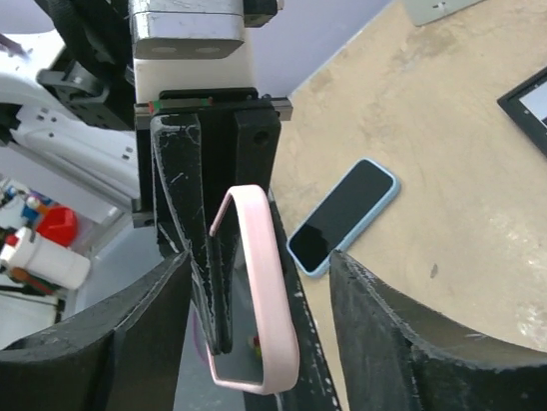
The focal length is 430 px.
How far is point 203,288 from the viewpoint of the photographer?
21.8 cm

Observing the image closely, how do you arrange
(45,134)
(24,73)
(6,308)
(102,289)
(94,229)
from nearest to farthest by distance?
(24,73), (45,134), (102,289), (94,229), (6,308)

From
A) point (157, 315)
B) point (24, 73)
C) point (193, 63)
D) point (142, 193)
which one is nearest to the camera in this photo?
point (157, 315)

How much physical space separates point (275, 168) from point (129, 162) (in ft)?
0.79

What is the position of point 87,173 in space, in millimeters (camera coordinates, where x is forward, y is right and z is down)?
(807, -353, -60)

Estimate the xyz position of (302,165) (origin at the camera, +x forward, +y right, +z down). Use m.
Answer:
(0.630, 0.042, -0.058)

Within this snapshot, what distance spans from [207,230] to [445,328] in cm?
15.2

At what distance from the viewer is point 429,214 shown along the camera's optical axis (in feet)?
1.46

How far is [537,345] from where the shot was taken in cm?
32.7

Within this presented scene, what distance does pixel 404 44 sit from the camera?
607 mm

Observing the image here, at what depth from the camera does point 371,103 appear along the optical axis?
0.59m

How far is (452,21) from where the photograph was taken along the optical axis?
564 mm

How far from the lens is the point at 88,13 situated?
22.2 cm

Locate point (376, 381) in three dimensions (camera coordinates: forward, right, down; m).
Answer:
(0.089, 0.021, 0.036)

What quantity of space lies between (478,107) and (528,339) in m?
0.25

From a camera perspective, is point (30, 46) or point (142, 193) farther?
point (30, 46)

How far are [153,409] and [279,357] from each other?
4.9cm

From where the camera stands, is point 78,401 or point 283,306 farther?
point 283,306

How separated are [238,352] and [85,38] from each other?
19.1 cm

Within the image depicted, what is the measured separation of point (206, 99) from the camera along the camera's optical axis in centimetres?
20.5

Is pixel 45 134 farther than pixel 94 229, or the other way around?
pixel 94 229

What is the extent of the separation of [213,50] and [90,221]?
1.19 metres

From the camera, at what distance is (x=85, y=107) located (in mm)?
305
